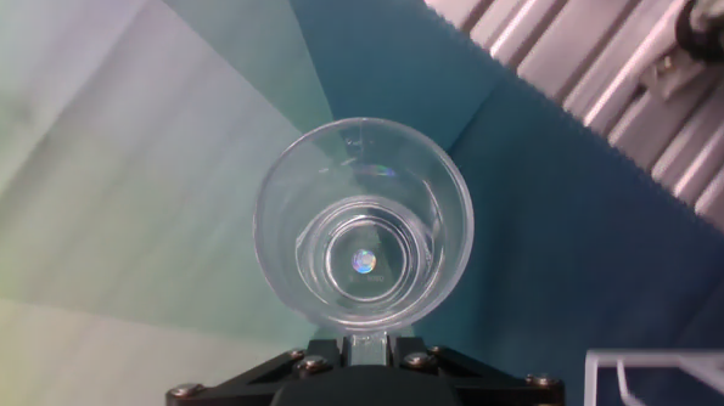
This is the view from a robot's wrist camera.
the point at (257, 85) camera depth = 358 mm.
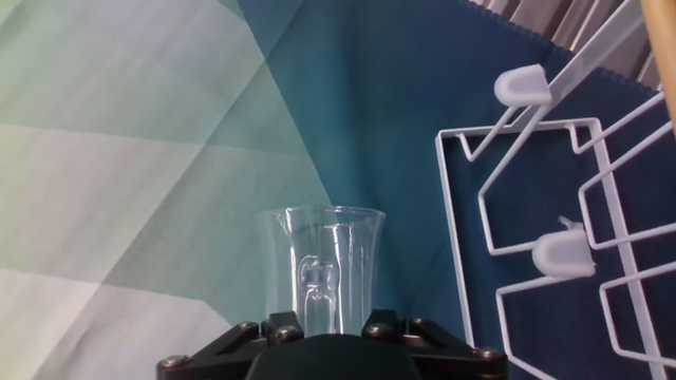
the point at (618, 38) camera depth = 257 mm.
